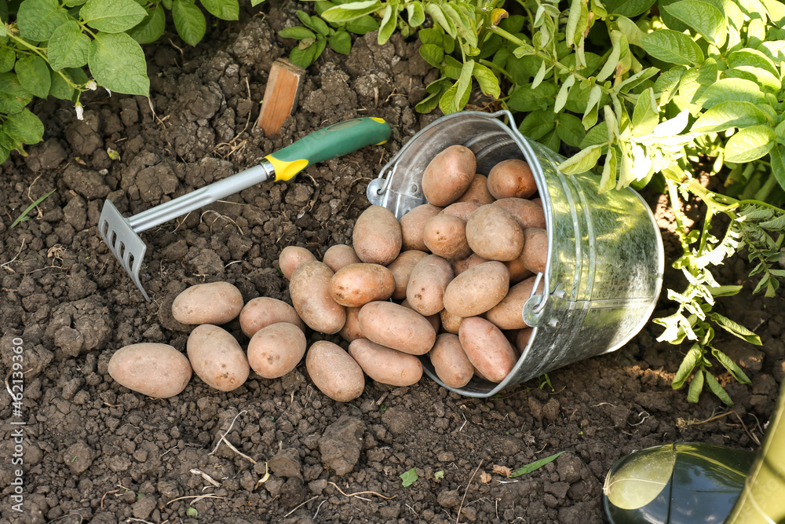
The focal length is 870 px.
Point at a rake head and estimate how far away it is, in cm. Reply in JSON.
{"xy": [122, 242], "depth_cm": 86.6}
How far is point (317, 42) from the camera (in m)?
0.985
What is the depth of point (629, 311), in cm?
84.6
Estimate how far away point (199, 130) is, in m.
0.966
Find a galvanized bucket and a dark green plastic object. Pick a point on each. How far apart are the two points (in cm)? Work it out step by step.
Galvanized bucket: pixel (578, 245), depth ≈ 77.3 cm
Dark green plastic object: pixel (327, 144), depth ≈ 92.2 cm
Offset in the image plane ≈ 25.9 cm
Depth offset = 92.2 − 77.3 = 14.9 cm
Total distance = √(offset in the image plane² + depth offset²) = √(25.9² + 14.9²) = 29.9 cm
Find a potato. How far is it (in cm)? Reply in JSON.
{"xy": [151, 369], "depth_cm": 78.7}
